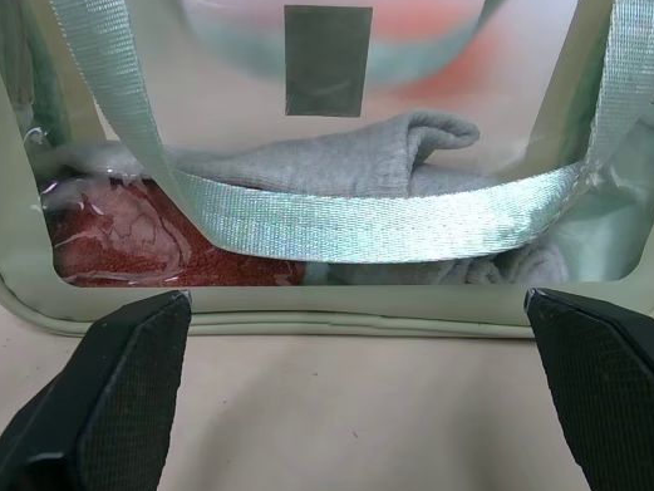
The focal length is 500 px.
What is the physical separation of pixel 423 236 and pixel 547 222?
0.132ft

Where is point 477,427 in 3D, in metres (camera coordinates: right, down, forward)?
(0.045, 0.055, 0.149)

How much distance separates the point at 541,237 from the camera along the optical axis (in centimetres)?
16.7

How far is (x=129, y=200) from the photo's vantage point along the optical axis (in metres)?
0.165

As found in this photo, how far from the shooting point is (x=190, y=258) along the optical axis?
0.559 feet

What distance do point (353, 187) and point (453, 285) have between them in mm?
48

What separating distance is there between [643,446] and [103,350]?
0.075m

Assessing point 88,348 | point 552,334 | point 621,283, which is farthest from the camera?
point 621,283

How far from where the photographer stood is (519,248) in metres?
0.163

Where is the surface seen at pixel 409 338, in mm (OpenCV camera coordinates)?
(29, 33, 178)

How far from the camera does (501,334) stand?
17.8cm

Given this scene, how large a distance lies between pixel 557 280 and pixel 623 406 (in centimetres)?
10.1

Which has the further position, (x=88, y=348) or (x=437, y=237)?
(x=437, y=237)

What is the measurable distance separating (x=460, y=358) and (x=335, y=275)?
0.168 ft

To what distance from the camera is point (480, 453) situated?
0.142 meters

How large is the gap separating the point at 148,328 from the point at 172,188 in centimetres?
8.4

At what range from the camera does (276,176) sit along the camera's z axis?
163mm

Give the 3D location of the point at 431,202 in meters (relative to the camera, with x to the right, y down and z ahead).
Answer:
(0.033, -0.013, 0.158)

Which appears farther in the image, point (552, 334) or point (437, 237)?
point (437, 237)

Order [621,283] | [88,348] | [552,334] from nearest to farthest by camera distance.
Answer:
[88,348], [552,334], [621,283]

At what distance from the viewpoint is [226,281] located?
0.567 ft

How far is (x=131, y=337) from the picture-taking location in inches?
2.82
